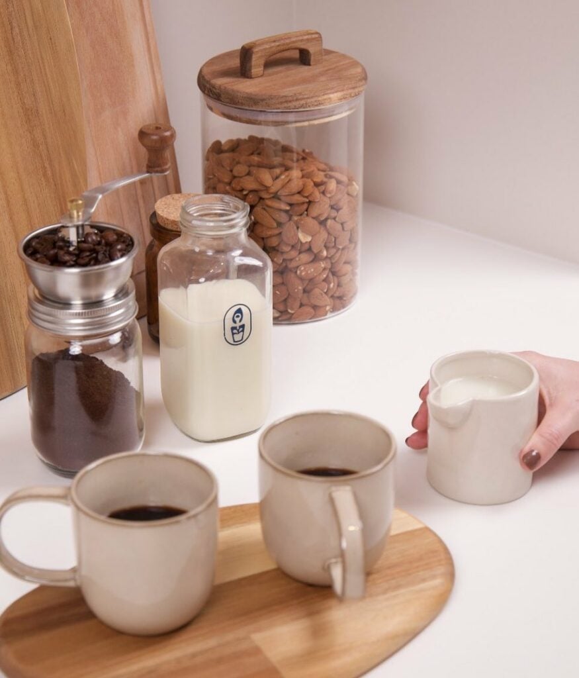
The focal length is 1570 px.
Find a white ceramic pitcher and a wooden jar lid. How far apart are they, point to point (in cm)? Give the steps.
White ceramic pitcher: at (480, 425), depth: about 102.3 cm
Wooden jar lid: at (282, 74), depth: about 125.1 cm
Offset in the image plane: about 29.8 cm
Depth offset = 125.1 - 102.3 = 22.8 cm
Total distance = sqrt(offset in the image plane^2 + depth offset^2) = sqrt(29.8^2 + 22.8^2) = 37.5 cm
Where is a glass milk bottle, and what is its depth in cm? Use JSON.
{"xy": [215, 322], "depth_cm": 108.6}
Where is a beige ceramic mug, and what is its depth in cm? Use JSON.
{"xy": [327, 503], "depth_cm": 91.0}
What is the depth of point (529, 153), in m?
1.380
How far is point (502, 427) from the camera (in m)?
1.026
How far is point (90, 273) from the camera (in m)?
1.013
